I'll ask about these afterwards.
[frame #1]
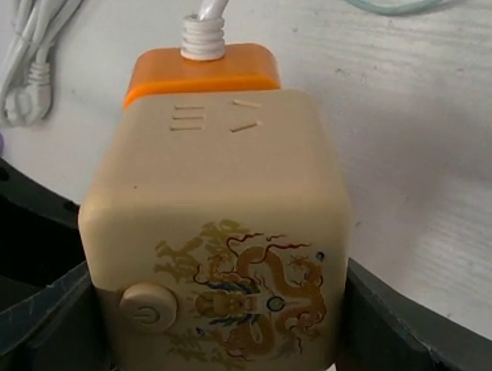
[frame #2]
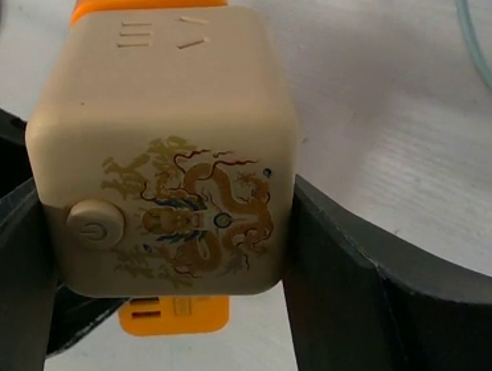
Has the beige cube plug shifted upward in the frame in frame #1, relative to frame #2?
no
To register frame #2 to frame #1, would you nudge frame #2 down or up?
down
